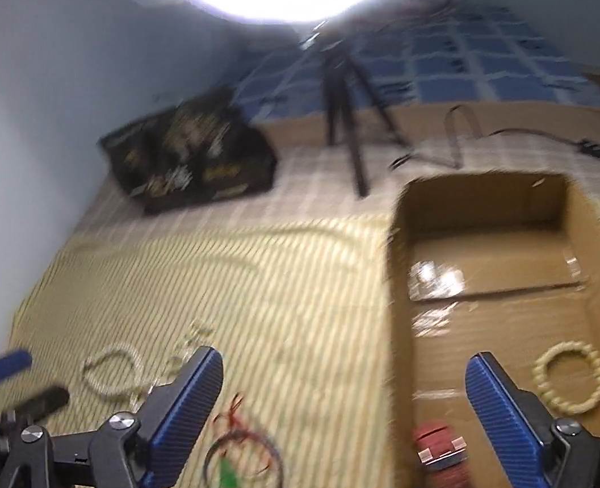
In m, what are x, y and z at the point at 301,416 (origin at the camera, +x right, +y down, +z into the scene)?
(-0.001, 0.132, 0.247)

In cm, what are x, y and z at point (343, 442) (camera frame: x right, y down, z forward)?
(2.8, 14.3, 22.3)

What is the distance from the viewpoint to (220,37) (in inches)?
40.46

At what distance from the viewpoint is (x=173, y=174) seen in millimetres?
462

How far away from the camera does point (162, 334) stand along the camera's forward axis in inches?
13.67

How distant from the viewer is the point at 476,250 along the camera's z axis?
0.954ft

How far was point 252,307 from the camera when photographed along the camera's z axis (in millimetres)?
335

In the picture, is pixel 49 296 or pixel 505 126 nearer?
pixel 505 126

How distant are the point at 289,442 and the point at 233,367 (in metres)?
0.088

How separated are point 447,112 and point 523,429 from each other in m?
0.514

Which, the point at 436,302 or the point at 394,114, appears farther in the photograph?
the point at 394,114

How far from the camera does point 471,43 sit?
2.416ft

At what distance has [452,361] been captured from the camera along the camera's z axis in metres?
0.235

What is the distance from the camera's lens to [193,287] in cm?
38.0

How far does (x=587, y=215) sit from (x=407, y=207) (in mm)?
164

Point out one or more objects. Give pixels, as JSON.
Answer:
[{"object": "bracelet", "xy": [572, 383]}]

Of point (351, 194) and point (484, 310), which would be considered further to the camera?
point (351, 194)

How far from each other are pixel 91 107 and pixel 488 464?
0.848 metres
